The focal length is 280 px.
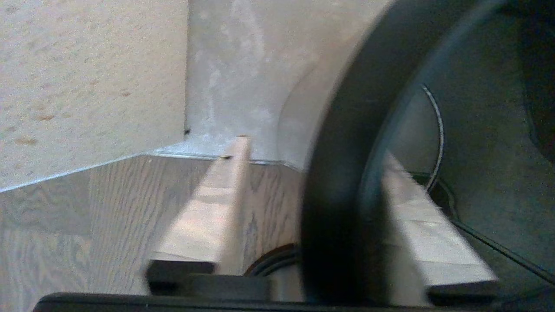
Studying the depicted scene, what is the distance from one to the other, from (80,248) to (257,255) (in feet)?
0.88

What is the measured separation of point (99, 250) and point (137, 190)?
4.59 inches

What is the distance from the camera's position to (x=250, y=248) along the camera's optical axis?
1.372ft

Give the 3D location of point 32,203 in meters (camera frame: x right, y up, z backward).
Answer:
(-0.356, -0.062, -0.411)

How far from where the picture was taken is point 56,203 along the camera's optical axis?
1.346 ft

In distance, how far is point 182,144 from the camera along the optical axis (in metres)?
0.39

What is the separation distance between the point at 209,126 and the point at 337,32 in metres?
0.20

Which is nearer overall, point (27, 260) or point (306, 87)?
point (306, 87)

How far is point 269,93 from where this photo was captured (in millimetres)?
369

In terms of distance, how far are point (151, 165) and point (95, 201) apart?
0.337 feet

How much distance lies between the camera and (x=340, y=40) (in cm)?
35.3

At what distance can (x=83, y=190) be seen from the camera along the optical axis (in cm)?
40.6

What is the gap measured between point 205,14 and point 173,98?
0.395ft

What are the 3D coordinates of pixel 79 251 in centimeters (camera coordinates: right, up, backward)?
(-29.8, -13.7, -42.6)

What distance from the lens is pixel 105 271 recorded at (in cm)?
43.1

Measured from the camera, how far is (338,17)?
34.8 cm

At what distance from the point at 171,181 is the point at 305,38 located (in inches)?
10.43

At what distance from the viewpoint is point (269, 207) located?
40.3 cm

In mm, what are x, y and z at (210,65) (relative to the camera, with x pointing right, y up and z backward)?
(-85, 124, -364)

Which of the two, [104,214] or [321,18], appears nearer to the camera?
[321,18]

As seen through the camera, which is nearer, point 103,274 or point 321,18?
point 321,18
